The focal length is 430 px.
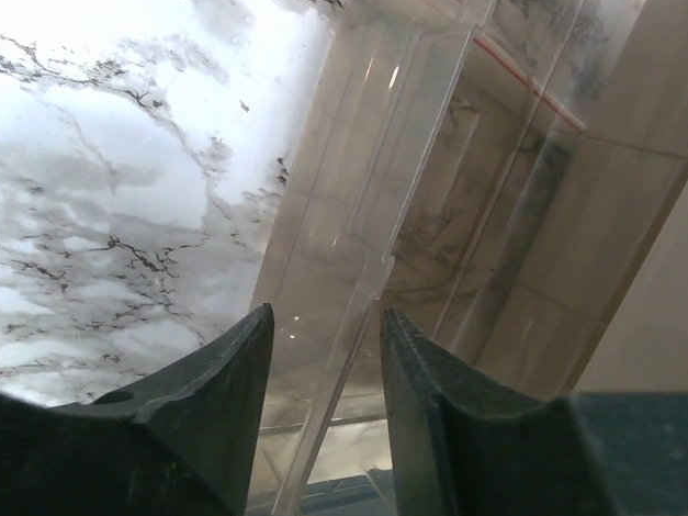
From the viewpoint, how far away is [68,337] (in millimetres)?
199

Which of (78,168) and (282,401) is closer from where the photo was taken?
(78,168)

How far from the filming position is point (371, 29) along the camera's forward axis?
239mm

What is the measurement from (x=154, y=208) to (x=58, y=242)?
0.042 metres

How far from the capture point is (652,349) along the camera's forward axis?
0.215 meters

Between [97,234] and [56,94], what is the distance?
2.31 inches

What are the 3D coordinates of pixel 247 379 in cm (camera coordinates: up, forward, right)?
(-3.2, 11.1, -2.5)

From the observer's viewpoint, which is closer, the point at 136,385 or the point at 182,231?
the point at 136,385

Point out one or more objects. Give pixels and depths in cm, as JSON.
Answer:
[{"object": "translucent lid", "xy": [432, 216], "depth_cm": 30.9}]

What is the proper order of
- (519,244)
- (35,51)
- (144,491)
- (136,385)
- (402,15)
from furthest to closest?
(519,244) > (402,15) > (35,51) > (136,385) > (144,491)

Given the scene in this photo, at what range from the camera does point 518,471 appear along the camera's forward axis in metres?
0.045

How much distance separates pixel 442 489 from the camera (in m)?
0.065

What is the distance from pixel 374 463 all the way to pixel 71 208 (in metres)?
0.297

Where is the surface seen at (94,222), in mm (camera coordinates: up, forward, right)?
(16, 191, -111)

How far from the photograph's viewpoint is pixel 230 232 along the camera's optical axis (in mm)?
228

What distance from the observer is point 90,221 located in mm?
191

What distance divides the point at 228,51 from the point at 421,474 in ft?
0.644

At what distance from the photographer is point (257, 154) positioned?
22.4cm
